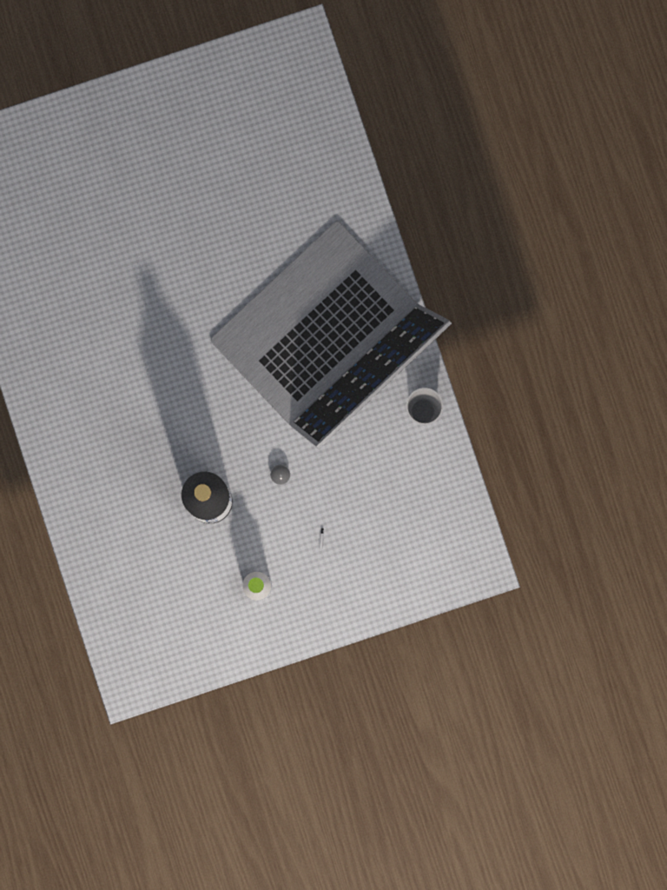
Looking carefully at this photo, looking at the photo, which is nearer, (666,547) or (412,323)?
(412,323)

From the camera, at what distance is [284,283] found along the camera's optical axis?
5.281 meters

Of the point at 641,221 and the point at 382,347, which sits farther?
the point at 641,221

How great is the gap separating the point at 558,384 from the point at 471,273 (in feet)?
1.032

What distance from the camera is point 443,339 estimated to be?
596.2cm

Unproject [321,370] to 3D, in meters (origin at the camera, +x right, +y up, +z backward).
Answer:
(-0.023, 0.146, -5.267)

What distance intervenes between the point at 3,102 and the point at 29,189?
756 mm

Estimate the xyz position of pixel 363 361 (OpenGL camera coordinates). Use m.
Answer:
(0.059, 0.164, -5.239)

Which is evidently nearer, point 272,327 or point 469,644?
point 272,327

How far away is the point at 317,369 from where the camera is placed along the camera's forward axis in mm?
5268

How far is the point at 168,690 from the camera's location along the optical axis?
206.05 inches

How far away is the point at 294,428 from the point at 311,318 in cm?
22.8

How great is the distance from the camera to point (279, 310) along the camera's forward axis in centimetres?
527.7

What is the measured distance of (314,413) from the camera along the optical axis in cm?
520.4

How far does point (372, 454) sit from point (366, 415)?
3.00 inches

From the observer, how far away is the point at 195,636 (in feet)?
17.197

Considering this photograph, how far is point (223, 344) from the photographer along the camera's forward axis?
527.2 centimetres
